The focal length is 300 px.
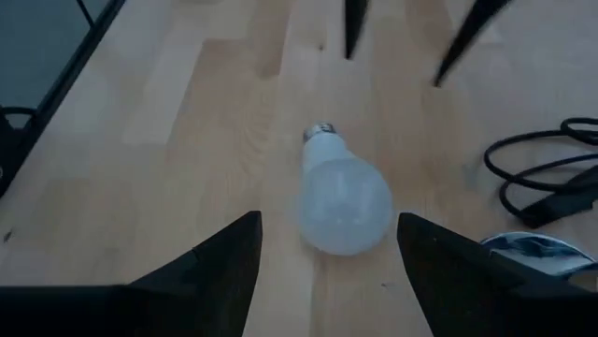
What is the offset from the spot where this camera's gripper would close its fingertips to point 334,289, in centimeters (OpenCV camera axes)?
(1.1, 5.7, 8.5)

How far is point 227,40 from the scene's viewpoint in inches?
12.69

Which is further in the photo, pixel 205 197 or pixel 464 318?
pixel 205 197

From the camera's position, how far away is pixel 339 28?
32.6cm

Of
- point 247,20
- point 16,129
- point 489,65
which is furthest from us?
point 247,20

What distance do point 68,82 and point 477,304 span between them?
374 mm

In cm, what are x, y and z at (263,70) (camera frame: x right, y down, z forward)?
(-3.6, -9.8, 29.7)

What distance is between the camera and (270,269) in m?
0.20

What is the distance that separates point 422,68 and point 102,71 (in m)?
0.32

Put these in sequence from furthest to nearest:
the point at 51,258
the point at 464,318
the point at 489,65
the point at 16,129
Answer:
the point at 489,65 → the point at 16,129 → the point at 51,258 → the point at 464,318

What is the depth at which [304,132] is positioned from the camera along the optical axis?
257 mm

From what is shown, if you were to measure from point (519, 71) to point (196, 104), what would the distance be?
0.30 metres

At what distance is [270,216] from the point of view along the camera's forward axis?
0.724ft

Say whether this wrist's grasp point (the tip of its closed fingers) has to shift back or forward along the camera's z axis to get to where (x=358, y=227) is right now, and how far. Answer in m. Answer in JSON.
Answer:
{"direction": "forward", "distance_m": 0.073}

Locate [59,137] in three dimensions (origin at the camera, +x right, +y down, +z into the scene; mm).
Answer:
(-212, -30, 265)

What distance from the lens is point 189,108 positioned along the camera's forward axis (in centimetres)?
27.6

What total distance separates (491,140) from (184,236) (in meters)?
0.25

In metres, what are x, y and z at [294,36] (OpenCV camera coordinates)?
(-0.006, -0.142, 0.321)

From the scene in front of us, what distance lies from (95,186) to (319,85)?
0.21 metres

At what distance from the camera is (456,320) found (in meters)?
0.07

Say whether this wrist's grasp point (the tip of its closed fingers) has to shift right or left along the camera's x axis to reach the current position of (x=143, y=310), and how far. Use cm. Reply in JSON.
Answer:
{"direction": "left", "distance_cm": 3.2}

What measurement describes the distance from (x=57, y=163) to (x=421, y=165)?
298mm

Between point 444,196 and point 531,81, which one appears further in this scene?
point 531,81

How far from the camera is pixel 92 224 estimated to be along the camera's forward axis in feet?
0.73

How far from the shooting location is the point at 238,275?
3.14 inches

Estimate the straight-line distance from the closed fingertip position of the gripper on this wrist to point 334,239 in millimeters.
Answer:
78

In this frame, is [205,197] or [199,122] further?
[199,122]
